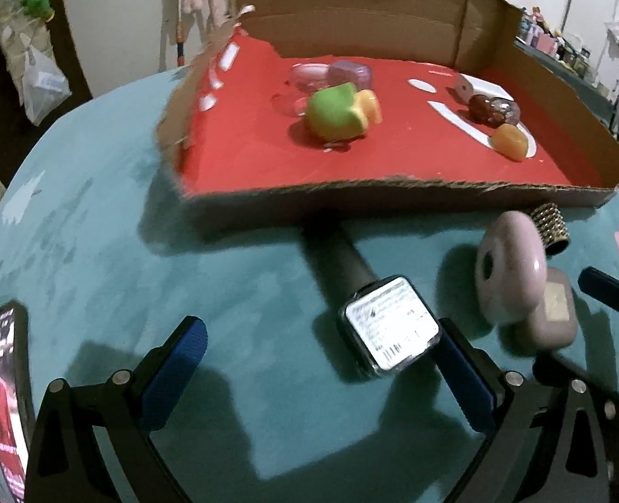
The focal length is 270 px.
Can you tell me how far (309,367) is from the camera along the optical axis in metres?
0.104

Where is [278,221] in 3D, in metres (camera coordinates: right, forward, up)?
(-0.015, 0.131, 0.014)

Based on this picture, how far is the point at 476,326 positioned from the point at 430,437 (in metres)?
0.057

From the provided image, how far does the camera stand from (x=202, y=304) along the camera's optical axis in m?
0.117

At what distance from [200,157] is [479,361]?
150 millimetres

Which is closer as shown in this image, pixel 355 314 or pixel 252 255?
pixel 355 314

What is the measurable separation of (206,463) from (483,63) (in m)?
0.496

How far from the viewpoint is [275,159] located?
155 millimetres

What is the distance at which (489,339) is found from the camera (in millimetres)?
107

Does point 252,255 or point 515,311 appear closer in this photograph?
point 515,311

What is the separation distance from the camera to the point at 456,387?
79mm

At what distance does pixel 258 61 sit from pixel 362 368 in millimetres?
271

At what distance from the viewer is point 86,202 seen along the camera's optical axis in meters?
0.153

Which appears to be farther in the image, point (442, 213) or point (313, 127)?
point (313, 127)

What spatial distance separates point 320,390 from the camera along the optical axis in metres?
0.099

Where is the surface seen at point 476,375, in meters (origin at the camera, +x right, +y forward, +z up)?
(0.052, 0.067, -0.040)

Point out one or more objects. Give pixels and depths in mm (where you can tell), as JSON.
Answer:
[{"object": "green-and-yellow toy", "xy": [334, 111], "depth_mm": 150}, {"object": "smartwatch", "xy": [390, 321], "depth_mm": 95}, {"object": "red floor", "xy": [248, 156], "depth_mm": 147}, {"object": "lit screen", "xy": [4, 406]}, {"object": "lilac earbud case", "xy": [508, 266], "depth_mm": 90}, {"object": "studded gold cylinder", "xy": [547, 226], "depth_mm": 121}]

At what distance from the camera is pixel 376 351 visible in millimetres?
90
